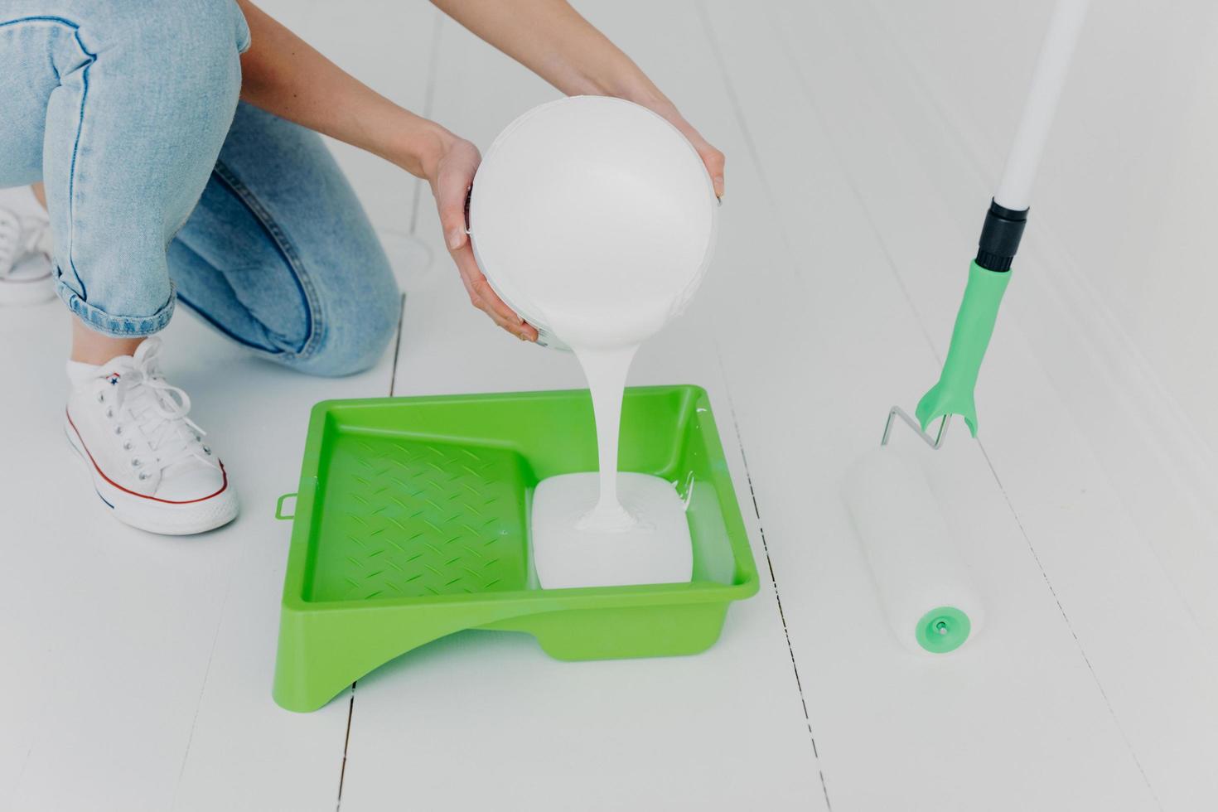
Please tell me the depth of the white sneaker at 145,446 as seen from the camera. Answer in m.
1.526 m
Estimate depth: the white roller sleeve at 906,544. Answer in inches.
56.6 in
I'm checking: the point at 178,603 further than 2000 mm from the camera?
no
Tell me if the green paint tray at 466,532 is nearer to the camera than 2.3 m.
yes
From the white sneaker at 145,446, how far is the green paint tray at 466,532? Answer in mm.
271 mm
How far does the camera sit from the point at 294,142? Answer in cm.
163.7 cm
